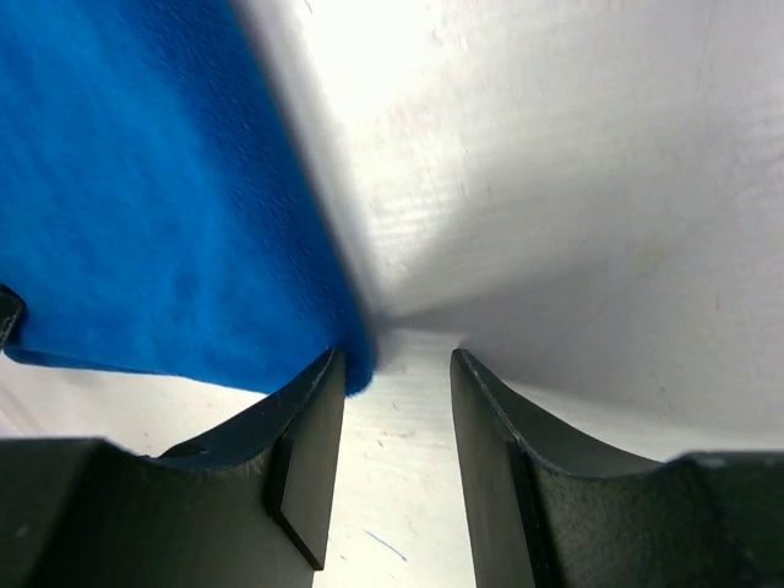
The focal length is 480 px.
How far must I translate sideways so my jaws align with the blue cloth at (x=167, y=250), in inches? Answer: 3.4in to the left
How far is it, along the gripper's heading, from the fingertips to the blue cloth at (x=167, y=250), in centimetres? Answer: 4.5cm
